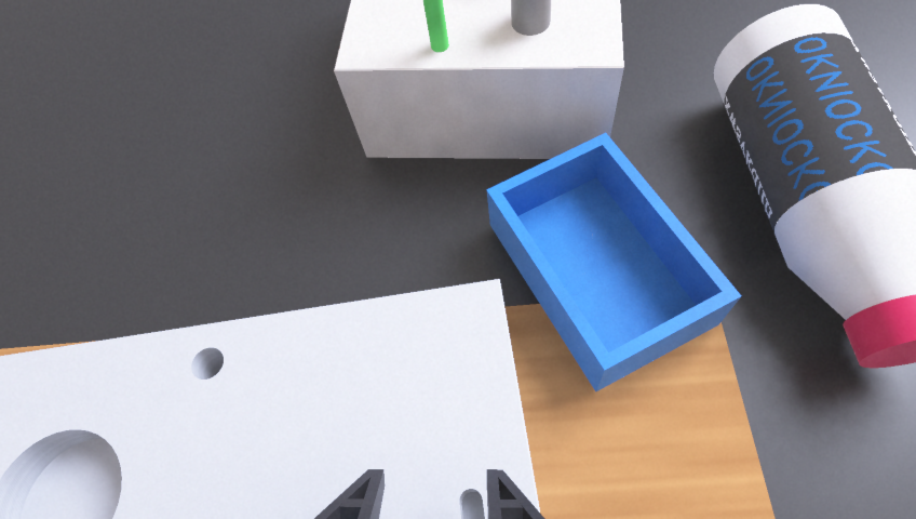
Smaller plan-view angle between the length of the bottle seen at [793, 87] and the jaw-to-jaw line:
85°
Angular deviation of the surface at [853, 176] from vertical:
69°
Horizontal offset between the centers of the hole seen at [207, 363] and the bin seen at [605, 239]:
13.7 cm
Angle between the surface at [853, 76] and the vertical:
75°
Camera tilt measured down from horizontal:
62°
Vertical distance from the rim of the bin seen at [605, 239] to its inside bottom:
2.1 cm
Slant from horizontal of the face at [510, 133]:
90°
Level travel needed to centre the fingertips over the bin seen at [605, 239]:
9.6 cm
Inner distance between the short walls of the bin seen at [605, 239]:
6.9 cm
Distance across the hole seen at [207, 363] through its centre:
1.1 cm
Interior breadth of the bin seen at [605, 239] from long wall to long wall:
4.3 cm
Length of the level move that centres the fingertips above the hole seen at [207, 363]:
8.6 cm
